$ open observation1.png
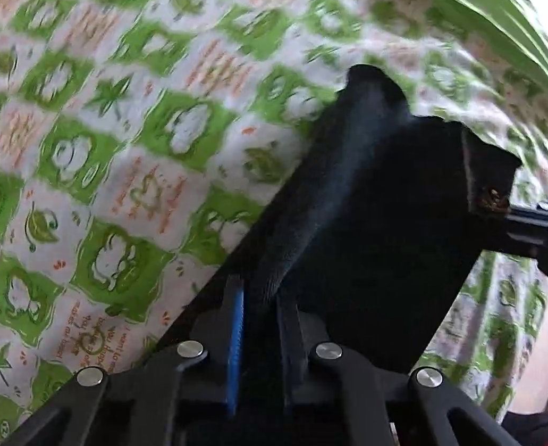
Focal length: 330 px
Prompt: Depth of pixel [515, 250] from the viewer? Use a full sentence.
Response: Pixel [515, 250] lies at roughly 0.123 metres from the camera.

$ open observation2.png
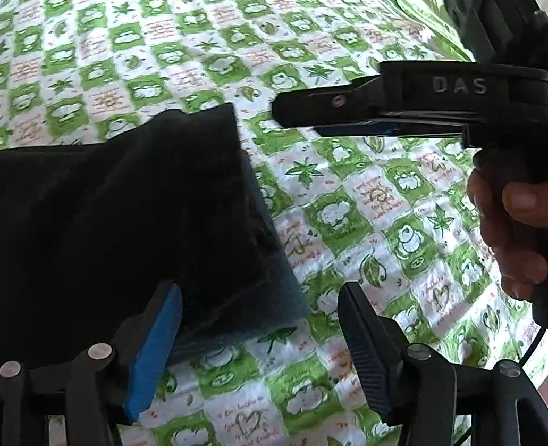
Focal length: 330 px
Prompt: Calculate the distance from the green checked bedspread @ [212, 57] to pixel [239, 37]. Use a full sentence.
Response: The vector from the green checked bedspread @ [212, 57] to pixel [239, 37] has a length of 0.050 metres.

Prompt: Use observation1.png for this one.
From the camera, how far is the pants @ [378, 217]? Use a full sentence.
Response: The camera sees the pants @ [378, 217] at a depth of 0.149 metres.

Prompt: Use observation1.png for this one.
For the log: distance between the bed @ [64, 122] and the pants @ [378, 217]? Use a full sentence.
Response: In the real scene, the bed @ [64, 122] and the pants @ [378, 217] are separated by 0.173 metres, point to point.

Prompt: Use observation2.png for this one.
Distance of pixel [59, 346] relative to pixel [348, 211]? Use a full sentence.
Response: The direct distance between pixel [348, 211] and pixel [59, 346] works out to 0.226 metres.

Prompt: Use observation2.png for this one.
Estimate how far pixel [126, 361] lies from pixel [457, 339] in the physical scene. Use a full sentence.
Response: Measured in 3D, the distance from pixel [457, 339] to pixel [126, 361] is 0.229 metres.

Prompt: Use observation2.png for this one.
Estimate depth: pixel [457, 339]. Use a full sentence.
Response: Pixel [457, 339] appears at a camera distance of 0.208 metres.

